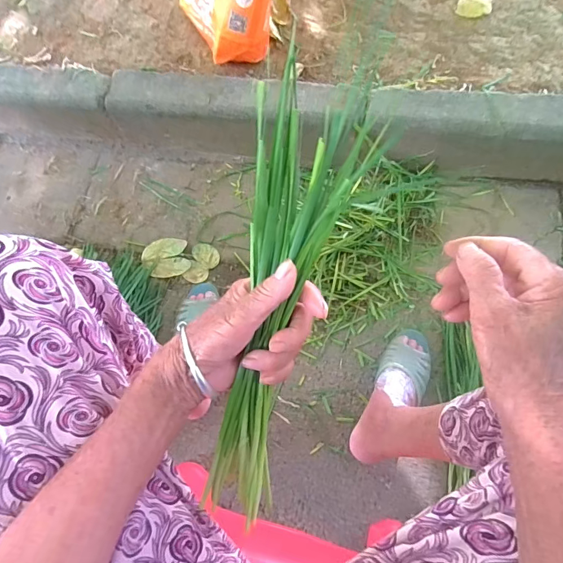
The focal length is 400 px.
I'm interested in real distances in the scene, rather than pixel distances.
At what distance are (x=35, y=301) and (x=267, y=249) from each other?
0.558 feet

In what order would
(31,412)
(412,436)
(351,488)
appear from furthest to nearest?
(351,488) → (412,436) → (31,412)

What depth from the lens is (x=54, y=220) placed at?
835 mm

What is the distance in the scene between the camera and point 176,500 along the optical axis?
0.328m

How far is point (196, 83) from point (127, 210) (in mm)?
289

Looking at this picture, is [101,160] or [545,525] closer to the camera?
[545,525]

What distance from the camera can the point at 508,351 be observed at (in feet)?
0.775

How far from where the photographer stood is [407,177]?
2.727 feet

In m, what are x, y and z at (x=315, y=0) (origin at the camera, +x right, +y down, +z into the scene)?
(0.075, -0.623, 0.894)

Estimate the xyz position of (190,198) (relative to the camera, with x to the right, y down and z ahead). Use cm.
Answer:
(-19.4, -17.5, 85.4)

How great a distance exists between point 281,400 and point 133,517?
42.9 cm

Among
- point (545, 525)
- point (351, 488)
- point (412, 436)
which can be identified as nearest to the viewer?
point (545, 525)

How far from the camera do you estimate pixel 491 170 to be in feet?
2.654

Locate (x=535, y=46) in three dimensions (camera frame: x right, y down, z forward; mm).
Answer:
(522, -483, 829)

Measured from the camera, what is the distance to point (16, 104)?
32.38 inches

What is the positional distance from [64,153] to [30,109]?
0.327 ft

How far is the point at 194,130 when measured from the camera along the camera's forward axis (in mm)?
833

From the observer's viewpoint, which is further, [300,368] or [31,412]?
[300,368]

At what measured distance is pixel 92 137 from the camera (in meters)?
0.876

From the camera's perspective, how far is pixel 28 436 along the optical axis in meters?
0.267

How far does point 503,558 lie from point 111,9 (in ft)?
3.734

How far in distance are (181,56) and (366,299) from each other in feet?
2.077

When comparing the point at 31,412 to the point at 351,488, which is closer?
the point at 31,412
